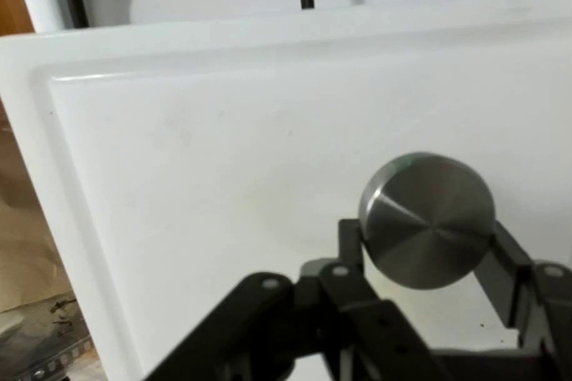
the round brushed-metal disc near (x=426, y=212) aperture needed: 0.05 metres
